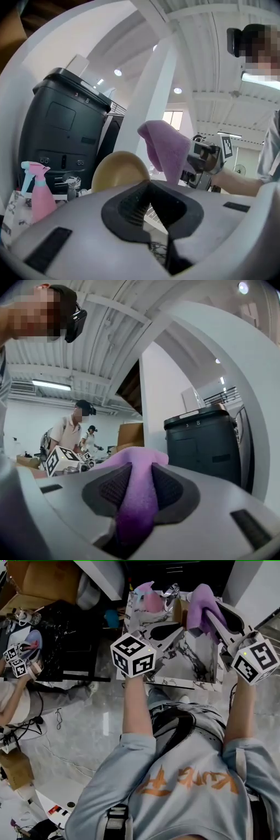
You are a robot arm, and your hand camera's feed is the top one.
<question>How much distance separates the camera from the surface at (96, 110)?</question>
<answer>53.5 centimeters</answer>
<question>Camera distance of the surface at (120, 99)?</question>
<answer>540.6 centimeters</answer>
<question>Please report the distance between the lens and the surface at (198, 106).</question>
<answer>224.0 centimeters</answer>
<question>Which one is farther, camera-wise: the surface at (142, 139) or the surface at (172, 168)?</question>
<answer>the surface at (142, 139)</answer>
